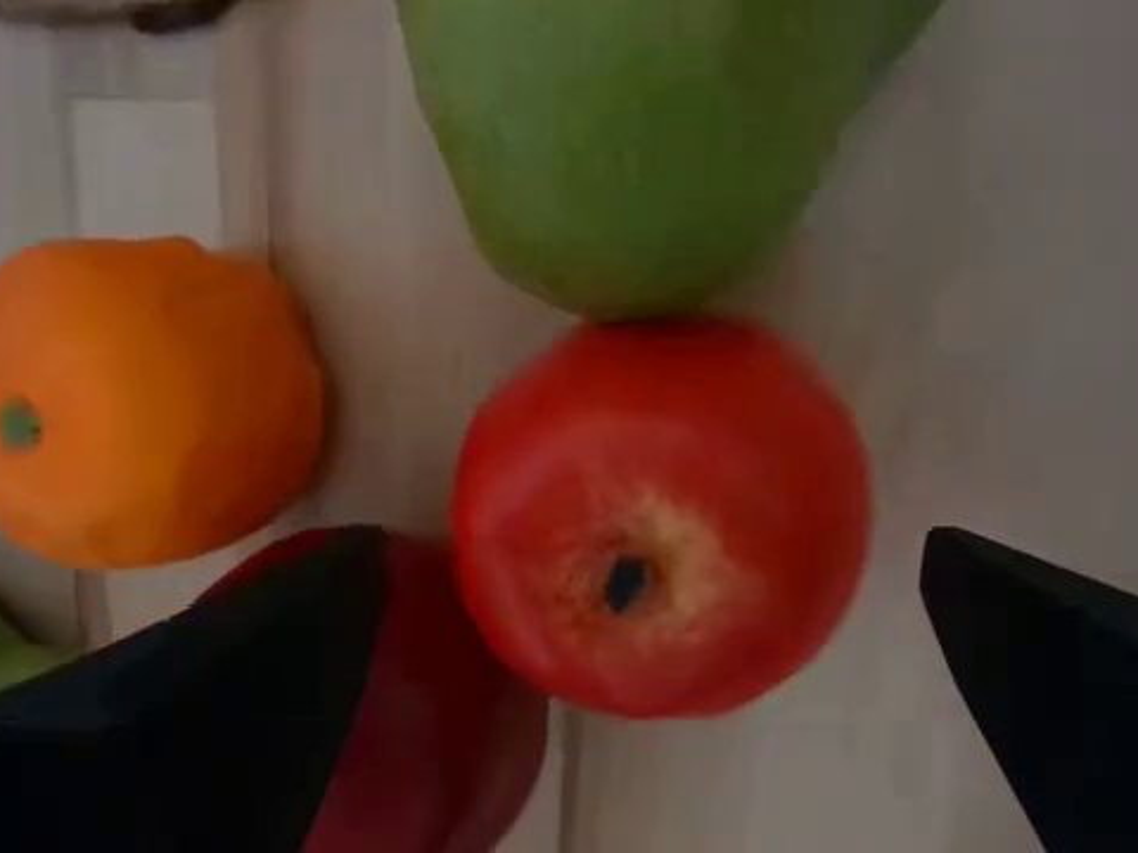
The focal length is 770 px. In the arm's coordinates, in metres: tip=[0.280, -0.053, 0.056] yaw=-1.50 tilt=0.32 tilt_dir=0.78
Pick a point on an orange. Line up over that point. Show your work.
Orange: at (129, 403)
Going straight down, the gripper lands at: (667, 566)
Error right in the image ≈ -0.097 m
Error up in the image ≈ 0.023 m
Image right, in the arm's axes = (cos(yaw), sin(yaw)) = (cos(-1.50), sin(-1.50)) = (0.071, -0.997)
Image up, in the arm's axes = (-sin(yaw), cos(yaw)) = (0.997, 0.071)
Move = error right × image right + error up × image up = -0.097 × (0.071, -0.997) + 0.023 × (0.997, 0.071) = (0.016, 0.098) m
Target = tip + move = (0.280, -0.053) + (0.016, 0.098) = (0.296, 0.045) m
Length of the move = √(0.016² + 0.098²) = 0.099 m
Lined up before the move (within 0.02 m)? 0.099 ≥ 0.02, so no
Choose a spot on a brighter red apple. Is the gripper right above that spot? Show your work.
Brighter red apple: at (662, 508)
Going straight down, the gripper lands at: (667, 566)
Error right in the image ≈ -0.001 m
Error up in the image ≈ 0.009 m
Image right, in the arm's axes = (cos(yaw), sin(yaw)) = (cos(-1.50), sin(-1.50)) = (0.071, -0.997)
Image up, in the arm's axes = (-sin(yaw), cos(yaw)) = (0.997, 0.071)
Move = error right × image right + error up × image up = -0.001 × (0.071, -0.997) + 0.009 × (0.997, 0.071) = (0.009, 0.002) m
Target = tip + move = (0.280, -0.053) + (0.009, 0.002) = (0.289, -0.051) m
Length of the move = √(0.009² + 0.002²) = 0.009 m
Lined up (within 0.02 m)? 0.009 < 0.02, so yes
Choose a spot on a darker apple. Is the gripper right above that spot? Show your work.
Darker apple: at (437, 714)
Going straight down, the gripper lands at: (667, 566)
Error right in the image ≈ -0.042 m
Error up in the image ≈ -0.032 m
Image right, in the arm's axes = (cos(yaw), sin(yaw)) = (cos(-1.50), sin(-1.50)) = (0.071, -0.997)
Image up, in the arm's axes = (-sin(yaw), cos(yaw)) = (0.997, 0.071)
Move = error right × image right + error up × image up = -0.042 × (0.071, -0.997) + (-0.032) × (0.997, 0.071) = (-0.035, 0.040) m
Target = tip + move = (0.280, -0.053) + (-0.035, 0.040) = (0.245, -0.013) m
Length of the move = √((-0.035)² + 0.040²) = 0.053 m
Lined up (within 0.02 m)? 0.053 ≥ 0.02, so no
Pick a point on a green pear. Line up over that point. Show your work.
Green pear: at (638, 143)
Going straight down, the gripper lands at: (667, 566)
Error right in the image ≈ -0.002 m
Error up in the image ≈ 0.056 m
Image right, in the arm's axes = (cos(yaw), sin(yaw)) = (cos(-1.50), sin(-1.50)) = (0.071, -0.997)
Image up, in the arm's axes = (-sin(yaw), cos(yaw)) = (0.997, 0.071)
Move = error right × image right + error up × image up = -0.002 × (0.071, -0.997) + 0.056 × (0.997, 0.071) = (0.056, 0.006) m
Target = tip + move = (0.280, -0.053) + (0.056, 0.006) = (0.336, -0.047) m
Length of the move = √(0.056² + 0.006²) = 0.056 m
Lined up before the move (within 0.02 m)? 0.056 ≥ 0.02, so no
